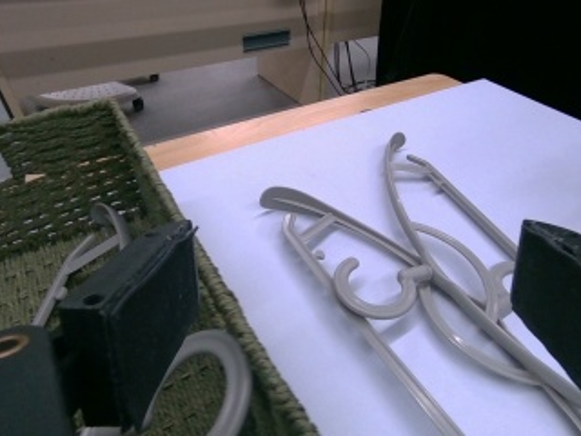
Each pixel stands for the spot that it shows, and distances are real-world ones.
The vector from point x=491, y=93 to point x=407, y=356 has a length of 54 cm.
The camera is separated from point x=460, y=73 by 121 cm.
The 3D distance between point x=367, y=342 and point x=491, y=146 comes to 36 cm.
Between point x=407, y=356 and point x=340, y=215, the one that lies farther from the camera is point x=340, y=215.
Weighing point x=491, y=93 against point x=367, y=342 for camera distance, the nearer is point x=367, y=342.
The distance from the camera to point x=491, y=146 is 51 cm.
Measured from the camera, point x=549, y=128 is 55 cm away.
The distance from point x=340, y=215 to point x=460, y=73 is 107 cm.
